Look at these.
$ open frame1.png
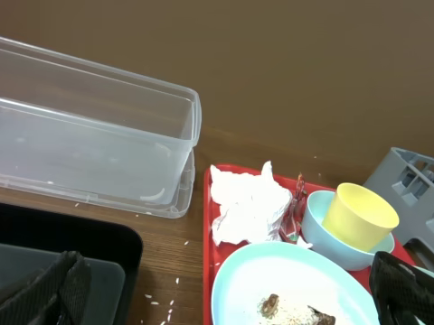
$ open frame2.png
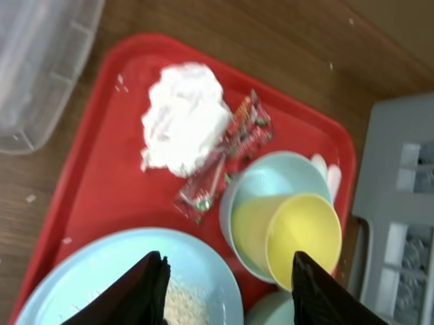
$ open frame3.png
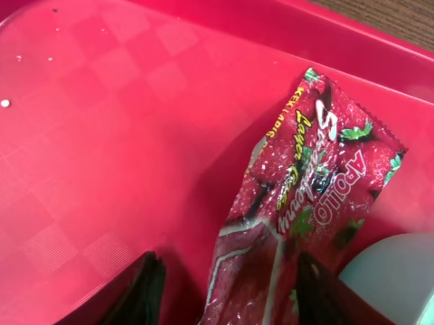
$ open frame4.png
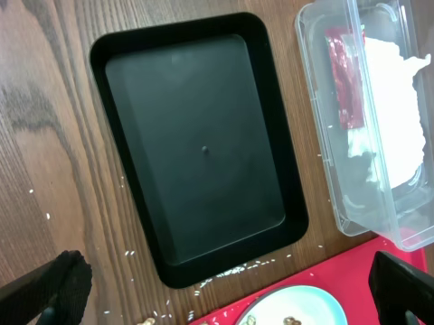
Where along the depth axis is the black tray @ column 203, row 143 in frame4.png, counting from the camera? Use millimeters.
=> 351
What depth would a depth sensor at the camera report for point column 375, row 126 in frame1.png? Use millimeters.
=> 639
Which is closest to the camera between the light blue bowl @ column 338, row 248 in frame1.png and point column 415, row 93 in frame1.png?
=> light blue bowl @ column 338, row 248 in frame1.png
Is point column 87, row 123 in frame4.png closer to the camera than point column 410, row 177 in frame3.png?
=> No.
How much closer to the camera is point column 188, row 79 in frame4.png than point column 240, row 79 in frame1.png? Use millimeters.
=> 236
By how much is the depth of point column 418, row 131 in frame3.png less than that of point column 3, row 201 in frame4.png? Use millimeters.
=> 160
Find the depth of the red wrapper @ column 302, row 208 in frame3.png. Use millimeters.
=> 102
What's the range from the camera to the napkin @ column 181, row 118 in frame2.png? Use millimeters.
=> 262
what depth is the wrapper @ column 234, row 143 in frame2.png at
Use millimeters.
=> 285
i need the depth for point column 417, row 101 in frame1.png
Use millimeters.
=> 613
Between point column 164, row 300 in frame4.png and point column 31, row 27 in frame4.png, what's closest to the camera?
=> point column 31, row 27 in frame4.png
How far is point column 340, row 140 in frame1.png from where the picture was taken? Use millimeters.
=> 654
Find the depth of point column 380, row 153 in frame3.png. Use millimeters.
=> 109
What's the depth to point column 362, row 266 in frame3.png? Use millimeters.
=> 110
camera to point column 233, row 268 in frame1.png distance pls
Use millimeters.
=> 302
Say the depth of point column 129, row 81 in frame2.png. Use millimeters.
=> 266
